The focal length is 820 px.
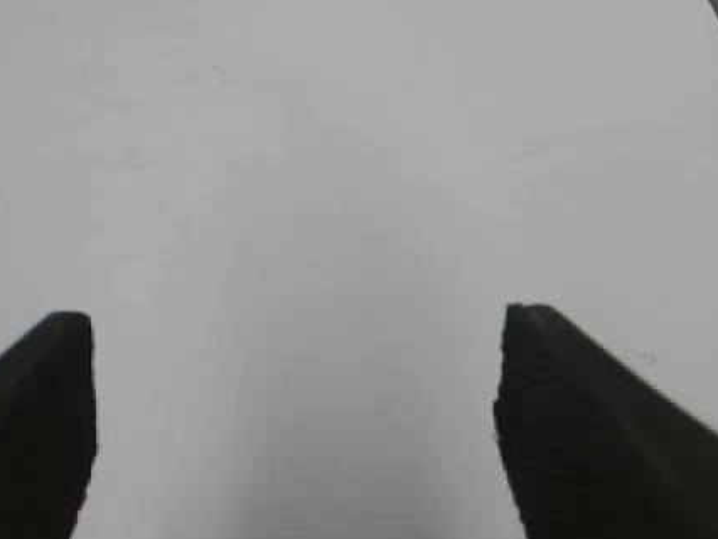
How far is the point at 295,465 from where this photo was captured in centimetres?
35.5

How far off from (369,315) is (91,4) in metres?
0.267

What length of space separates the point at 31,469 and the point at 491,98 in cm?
41.1

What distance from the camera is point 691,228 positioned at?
43.4cm

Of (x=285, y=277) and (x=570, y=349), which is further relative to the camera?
(x=285, y=277)

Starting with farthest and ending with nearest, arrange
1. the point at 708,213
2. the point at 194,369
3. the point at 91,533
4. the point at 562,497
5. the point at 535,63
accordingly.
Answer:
1. the point at 535,63
2. the point at 708,213
3. the point at 194,369
4. the point at 91,533
5. the point at 562,497

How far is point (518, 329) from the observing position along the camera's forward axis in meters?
0.115

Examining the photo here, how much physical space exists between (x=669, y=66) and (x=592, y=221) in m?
0.131

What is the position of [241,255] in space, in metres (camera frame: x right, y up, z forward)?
(-0.058, 0.007, 0.405)

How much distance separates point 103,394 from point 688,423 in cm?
31.1

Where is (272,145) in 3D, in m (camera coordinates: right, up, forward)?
(-0.047, 0.067, 0.442)

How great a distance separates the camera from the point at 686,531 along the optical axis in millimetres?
74

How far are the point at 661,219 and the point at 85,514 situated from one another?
1.011 feet

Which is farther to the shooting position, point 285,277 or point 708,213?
point 708,213

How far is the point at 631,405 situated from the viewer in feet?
0.307

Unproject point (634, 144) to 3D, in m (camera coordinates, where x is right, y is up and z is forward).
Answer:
(0.151, 0.069, 0.461)

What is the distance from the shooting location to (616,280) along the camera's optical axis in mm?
414

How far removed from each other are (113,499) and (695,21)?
0.431m

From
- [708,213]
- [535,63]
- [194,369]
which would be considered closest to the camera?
[194,369]

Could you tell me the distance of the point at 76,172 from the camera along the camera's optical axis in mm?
423

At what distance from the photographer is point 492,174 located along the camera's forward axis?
442 mm

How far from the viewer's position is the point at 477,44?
493 millimetres

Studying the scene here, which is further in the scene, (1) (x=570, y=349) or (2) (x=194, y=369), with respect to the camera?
(2) (x=194, y=369)
